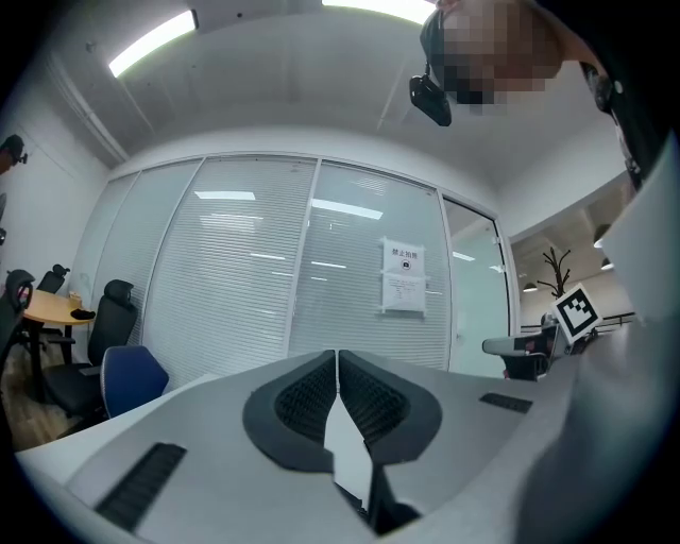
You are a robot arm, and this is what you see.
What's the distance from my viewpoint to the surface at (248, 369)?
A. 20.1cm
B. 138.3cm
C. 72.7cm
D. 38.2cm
C. 72.7cm
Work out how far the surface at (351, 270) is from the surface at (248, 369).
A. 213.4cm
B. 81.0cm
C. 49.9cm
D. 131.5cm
B. 81.0cm
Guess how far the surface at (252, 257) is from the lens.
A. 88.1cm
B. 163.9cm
A. 88.1cm
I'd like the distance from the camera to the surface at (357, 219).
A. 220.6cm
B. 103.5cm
B. 103.5cm
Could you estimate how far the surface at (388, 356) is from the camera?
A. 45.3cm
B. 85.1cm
B. 85.1cm
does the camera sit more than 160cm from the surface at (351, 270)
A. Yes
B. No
B. No
